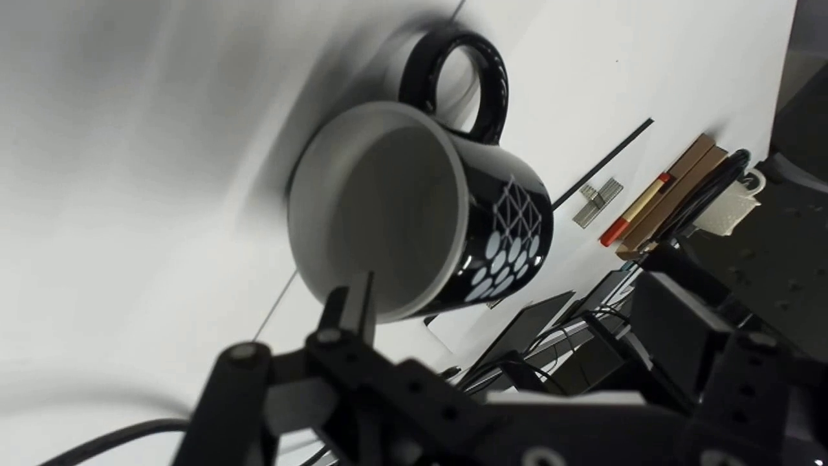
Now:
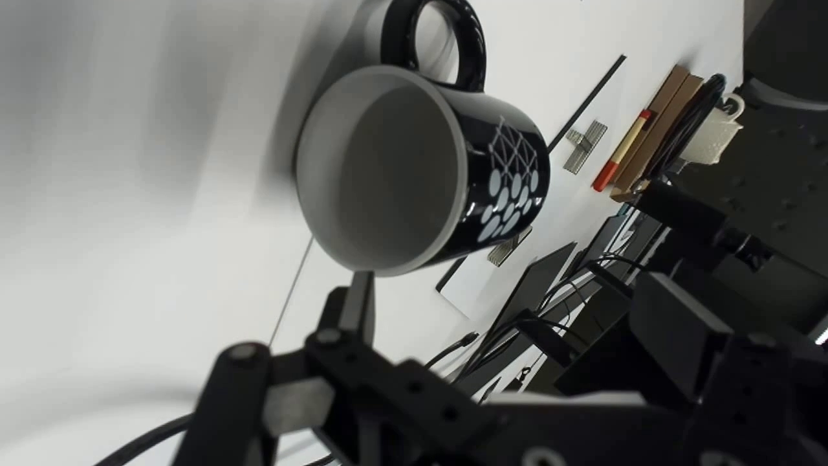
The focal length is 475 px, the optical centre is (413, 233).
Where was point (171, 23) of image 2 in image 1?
[176, 33]
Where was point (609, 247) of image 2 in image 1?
[607, 300]
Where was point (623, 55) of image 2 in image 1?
[651, 119]
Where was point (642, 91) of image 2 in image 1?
[664, 155]
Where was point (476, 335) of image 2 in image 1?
[458, 370]
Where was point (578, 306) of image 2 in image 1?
[566, 353]
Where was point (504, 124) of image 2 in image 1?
[513, 183]
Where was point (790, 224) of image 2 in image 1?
[793, 306]
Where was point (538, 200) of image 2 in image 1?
[538, 260]
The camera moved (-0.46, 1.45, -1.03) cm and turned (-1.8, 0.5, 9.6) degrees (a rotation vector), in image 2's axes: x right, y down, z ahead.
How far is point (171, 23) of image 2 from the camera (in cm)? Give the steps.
Same point in image 1: (176, 33)
Lens distortion: small
With the camera's turn undone = (176, 33) rotated by (1.8, -0.5, -9.6) degrees = (136, 58)
Disparity in x = 136 - 171 = -35 px
Pixels from centre = 136 - 413 = -277 px
Depth = (focal length × move right - pixels from centre × move ahead) / disparity = (475 × (-0.46) - (-277) × (-1.03)) / (-35) = (-218.5 - 285.31) / (-35) = -503.81 / (-35) = 14.4 cm
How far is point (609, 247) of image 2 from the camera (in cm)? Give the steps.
Same point in image 1: (607, 300)
Lens distortion: small
With the camera's turn undone = (607, 300) rotated by (1.8, -0.5, -9.6) degrees = (609, 252)
Disparity in y = 252 - 247 = 5 px, too small to triangulate
Estimated depth ≈ 136.4 cm
